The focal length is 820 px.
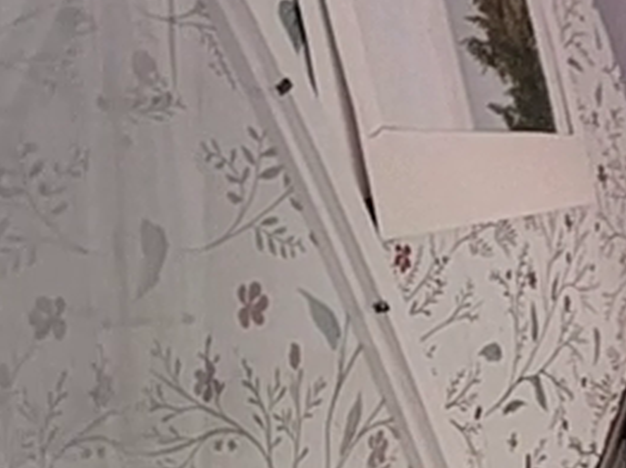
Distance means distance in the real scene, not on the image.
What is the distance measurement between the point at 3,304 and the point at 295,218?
133 millimetres

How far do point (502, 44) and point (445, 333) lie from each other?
0.21m

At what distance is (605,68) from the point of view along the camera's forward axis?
2.227 feet

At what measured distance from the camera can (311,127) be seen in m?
0.32

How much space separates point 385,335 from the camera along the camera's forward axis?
338mm

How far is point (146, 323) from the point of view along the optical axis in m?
0.26

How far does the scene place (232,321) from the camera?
0.938 ft

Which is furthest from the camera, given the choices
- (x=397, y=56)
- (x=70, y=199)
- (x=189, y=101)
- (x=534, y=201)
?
(x=534, y=201)

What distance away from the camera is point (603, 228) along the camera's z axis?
0.60 meters

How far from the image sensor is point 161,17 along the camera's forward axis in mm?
283

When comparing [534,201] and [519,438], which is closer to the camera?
[519,438]

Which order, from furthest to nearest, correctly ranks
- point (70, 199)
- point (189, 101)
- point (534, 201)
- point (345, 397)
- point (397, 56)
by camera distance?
point (534, 201)
point (397, 56)
point (345, 397)
point (189, 101)
point (70, 199)

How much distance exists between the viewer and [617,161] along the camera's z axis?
658mm

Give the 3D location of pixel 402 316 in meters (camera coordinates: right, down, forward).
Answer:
(0.038, 0.034, 0.342)

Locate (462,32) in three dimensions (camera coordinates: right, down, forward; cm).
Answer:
(8.9, -11.5, 46.0)

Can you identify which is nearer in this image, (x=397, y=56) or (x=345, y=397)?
(x=345, y=397)

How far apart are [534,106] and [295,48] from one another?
240 mm

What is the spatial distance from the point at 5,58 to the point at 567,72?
1.513 feet

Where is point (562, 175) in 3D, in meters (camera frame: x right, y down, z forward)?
(0.172, -0.040, 0.542)

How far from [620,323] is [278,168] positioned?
39.3 cm

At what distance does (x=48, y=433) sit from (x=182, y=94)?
0.13m

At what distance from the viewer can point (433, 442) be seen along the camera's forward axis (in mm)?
352

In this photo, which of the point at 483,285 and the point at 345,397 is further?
the point at 483,285
